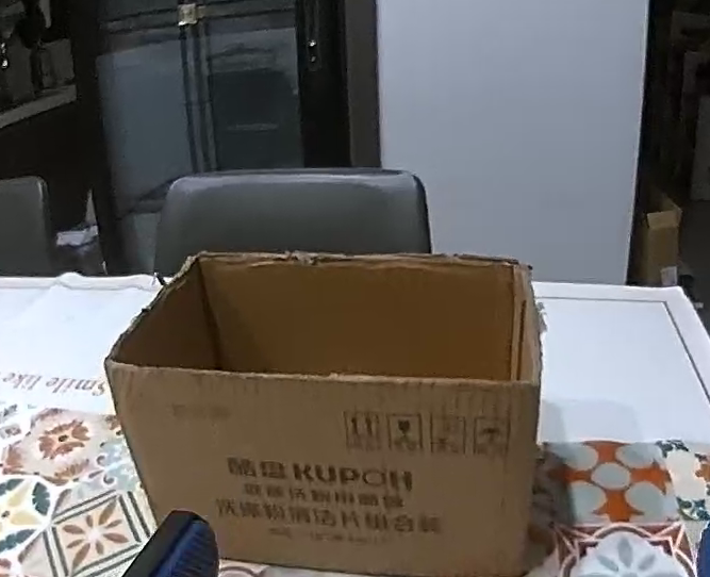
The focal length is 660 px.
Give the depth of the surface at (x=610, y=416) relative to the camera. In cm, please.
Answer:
49.9 cm
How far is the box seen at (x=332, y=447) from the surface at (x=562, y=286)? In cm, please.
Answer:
47.9 cm
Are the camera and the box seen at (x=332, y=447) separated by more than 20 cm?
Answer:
yes
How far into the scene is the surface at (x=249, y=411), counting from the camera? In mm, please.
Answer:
328 mm
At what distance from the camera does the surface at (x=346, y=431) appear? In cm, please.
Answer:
32.2 cm
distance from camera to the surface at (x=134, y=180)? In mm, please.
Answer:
1785 mm
